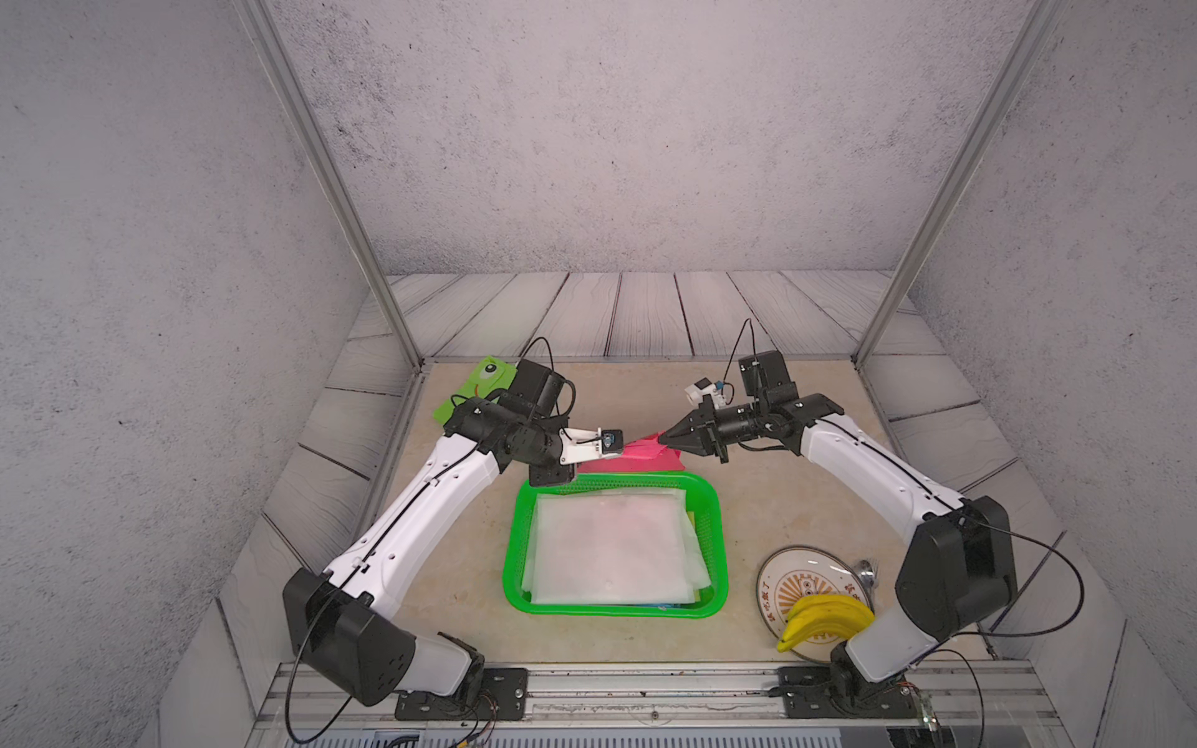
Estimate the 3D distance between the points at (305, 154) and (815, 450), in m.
0.983
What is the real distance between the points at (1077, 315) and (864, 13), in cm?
55.6
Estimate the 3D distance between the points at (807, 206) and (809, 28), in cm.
30.4
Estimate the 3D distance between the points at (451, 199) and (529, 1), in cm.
36.6
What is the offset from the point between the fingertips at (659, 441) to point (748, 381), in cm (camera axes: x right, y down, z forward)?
12.6, -9.6, -7.0
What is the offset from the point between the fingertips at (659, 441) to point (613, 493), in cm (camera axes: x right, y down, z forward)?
-7.4, 11.3, 12.9
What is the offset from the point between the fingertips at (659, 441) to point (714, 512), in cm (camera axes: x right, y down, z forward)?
11.0, 14.0, 8.9
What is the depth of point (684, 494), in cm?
89.5
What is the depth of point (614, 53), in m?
0.767
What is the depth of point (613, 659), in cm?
78.7
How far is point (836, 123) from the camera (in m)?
0.843
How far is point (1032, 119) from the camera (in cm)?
75.5
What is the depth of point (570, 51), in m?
0.767
